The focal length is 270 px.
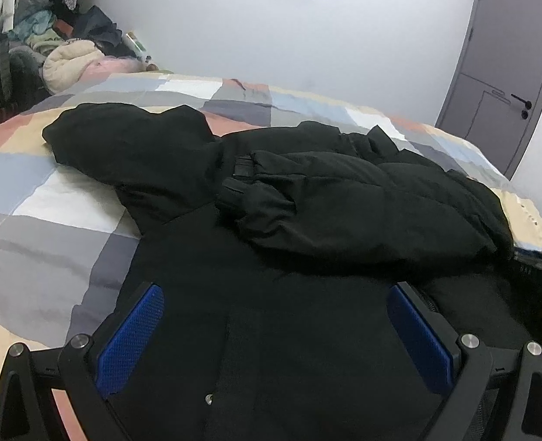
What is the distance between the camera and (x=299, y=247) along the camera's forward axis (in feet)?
0.793

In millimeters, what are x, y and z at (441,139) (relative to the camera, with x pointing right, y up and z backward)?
(629, 288, -810)

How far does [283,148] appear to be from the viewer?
0.411 meters

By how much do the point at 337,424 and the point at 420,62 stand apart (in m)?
2.154

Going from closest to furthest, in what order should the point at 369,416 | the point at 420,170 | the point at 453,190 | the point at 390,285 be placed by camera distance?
the point at 369,416 < the point at 390,285 < the point at 453,190 < the point at 420,170

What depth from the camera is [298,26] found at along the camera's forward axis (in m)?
1.409

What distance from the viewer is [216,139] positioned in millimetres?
344

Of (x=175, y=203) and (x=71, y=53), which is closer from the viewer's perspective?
(x=175, y=203)

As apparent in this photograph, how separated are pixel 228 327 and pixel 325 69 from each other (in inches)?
72.49

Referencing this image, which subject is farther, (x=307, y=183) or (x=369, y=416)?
(x=307, y=183)

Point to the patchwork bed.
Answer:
[20, 192]

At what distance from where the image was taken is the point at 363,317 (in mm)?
212

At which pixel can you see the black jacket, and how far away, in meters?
(280, 217), 0.253 meters

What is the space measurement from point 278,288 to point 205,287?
0.062 m

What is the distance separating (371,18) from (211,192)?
1829 mm

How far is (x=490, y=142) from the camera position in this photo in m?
1.231

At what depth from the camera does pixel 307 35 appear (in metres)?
1.448

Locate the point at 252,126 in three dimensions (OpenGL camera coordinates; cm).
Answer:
(-4.2, 21.1, -57.6)

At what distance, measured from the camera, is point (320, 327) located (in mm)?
200
